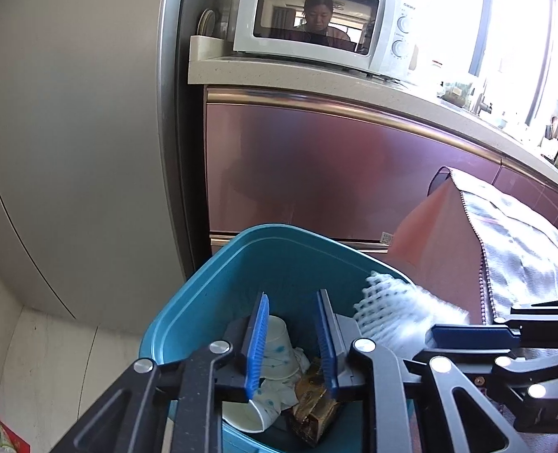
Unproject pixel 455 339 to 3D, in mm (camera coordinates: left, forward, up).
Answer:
(-101, 110, -65)

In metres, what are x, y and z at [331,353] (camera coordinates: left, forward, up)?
(-0.018, 0.078, -0.043)

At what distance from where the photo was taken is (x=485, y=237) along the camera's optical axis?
186 mm

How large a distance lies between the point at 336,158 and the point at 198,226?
1.163ft

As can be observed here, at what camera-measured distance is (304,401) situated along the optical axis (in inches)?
9.50

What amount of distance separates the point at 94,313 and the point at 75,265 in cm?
26.3

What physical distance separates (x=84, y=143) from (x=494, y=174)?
35.80 inches

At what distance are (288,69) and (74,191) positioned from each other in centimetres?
44.3

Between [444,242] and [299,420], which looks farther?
[444,242]

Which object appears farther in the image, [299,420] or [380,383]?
[299,420]

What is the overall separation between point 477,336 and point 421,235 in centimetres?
30.1

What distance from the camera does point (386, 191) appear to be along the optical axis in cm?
51.9

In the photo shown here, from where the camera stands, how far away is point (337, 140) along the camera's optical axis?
442mm

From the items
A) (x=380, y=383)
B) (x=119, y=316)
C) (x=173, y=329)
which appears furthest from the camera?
(x=119, y=316)

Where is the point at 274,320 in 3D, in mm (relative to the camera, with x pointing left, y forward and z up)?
(6, 310, -121)

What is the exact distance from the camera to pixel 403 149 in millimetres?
452

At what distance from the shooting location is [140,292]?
56.1 centimetres

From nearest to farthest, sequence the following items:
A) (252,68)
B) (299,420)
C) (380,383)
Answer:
(380,383) → (299,420) → (252,68)

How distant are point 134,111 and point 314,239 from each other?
30.6 cm

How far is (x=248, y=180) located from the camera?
1.622 ft

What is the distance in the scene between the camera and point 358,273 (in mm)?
239

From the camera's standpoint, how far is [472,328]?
10.5 cm
